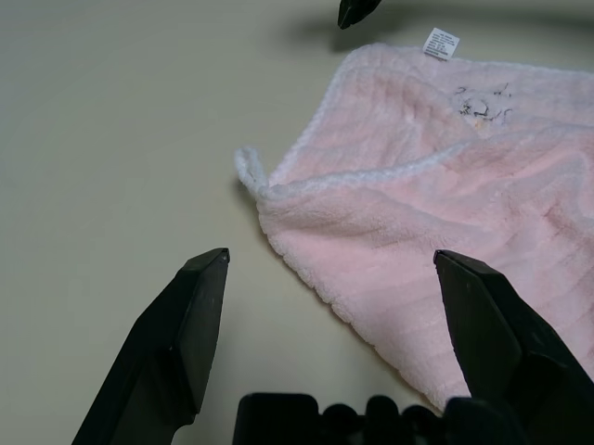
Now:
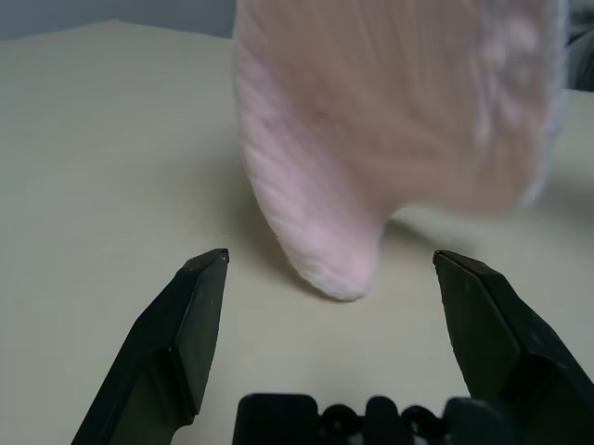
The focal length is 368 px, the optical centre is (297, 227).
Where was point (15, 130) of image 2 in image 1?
out of view
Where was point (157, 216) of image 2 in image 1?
[108, 111]
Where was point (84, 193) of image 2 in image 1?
[26, 102]
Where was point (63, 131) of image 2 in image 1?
out of view
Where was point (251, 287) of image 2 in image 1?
[212, 156]
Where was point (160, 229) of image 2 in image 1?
[113, 122]
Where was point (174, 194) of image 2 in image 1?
[121, 87]
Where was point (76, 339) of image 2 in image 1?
[57, 228]
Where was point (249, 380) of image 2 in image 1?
[222, 229]
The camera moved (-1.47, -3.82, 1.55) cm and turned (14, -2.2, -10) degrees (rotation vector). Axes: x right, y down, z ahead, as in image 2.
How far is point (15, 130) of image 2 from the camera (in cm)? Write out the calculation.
Match in image 1: out of view, so can't triangulate
Depth: about 46.4 cm
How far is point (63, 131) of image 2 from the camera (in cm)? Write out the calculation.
Match in image 1: out of view, so can't triangulate
Depth: about 46.5 cm
